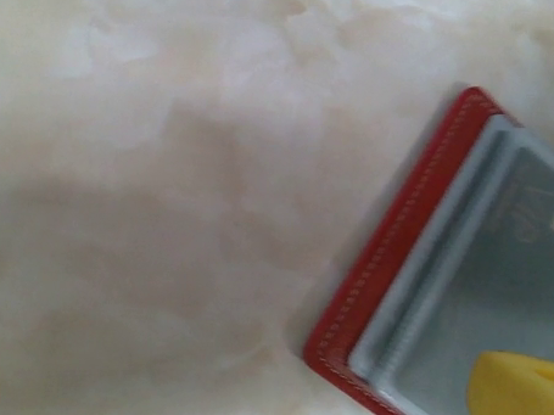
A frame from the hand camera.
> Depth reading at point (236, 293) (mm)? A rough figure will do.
137 mm.
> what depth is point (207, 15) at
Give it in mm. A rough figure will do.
143 mm.
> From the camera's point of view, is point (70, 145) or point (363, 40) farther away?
Point (363, 40).
